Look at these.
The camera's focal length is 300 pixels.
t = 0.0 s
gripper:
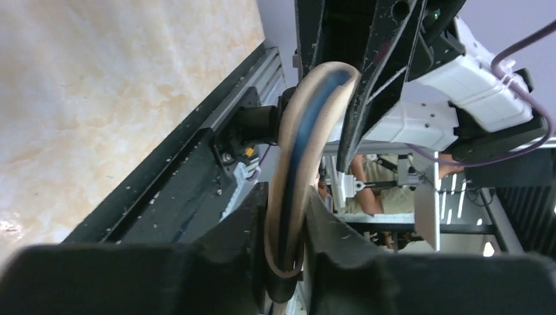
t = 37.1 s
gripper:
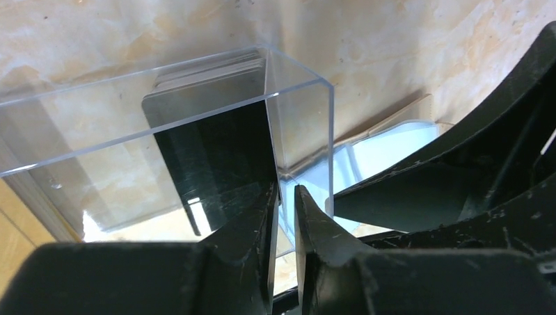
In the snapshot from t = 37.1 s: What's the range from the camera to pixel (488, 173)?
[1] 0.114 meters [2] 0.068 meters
1

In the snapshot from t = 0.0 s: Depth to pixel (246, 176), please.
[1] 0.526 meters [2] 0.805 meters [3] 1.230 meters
1

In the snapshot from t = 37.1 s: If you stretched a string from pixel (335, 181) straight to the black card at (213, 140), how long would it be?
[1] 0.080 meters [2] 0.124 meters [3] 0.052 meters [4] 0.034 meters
2

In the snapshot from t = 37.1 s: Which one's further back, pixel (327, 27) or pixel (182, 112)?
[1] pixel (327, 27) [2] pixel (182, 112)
1

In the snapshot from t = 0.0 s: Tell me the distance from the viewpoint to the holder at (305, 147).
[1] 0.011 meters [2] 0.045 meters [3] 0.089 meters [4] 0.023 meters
3

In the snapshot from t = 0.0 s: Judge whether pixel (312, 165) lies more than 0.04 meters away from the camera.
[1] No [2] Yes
2

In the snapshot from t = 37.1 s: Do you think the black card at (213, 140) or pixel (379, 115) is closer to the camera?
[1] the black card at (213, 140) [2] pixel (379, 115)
1

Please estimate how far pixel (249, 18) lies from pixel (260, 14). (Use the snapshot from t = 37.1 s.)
0.006 meters

